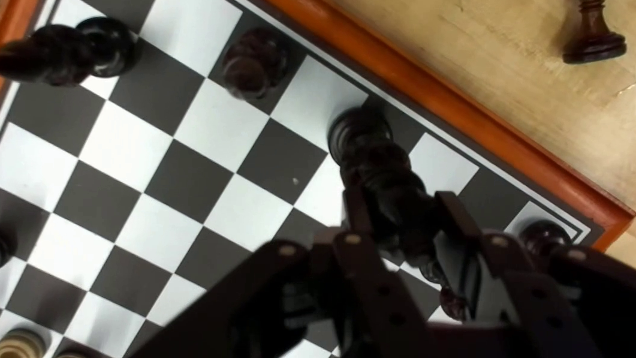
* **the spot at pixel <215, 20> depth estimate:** 8.9 in.
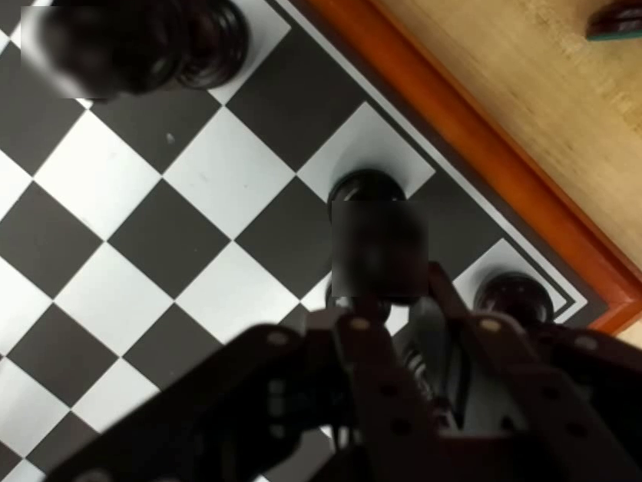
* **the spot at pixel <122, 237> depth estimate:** 9.4 in.
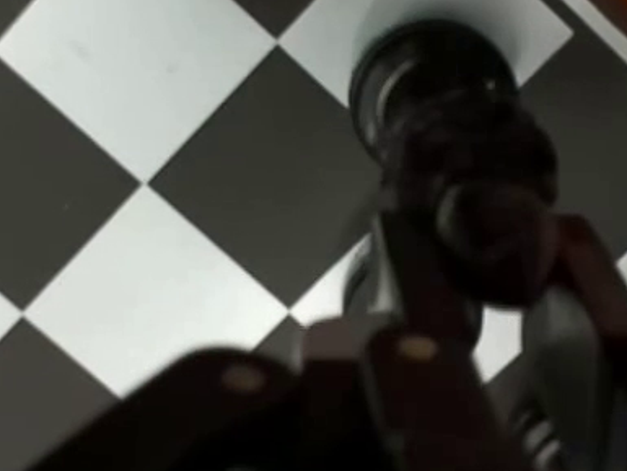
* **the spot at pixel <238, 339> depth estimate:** 9.8 in.
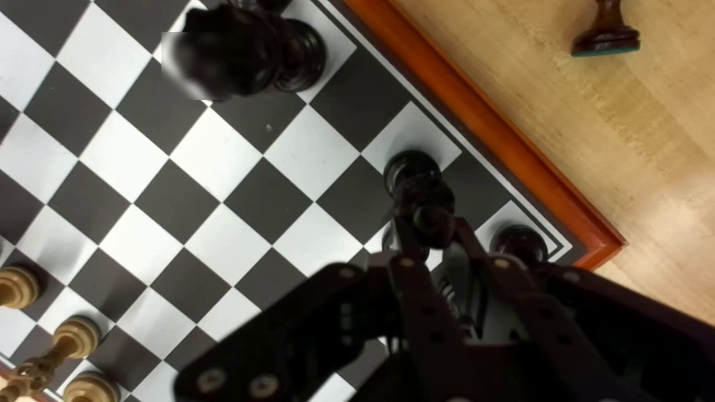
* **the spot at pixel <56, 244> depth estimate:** 10.2 in.
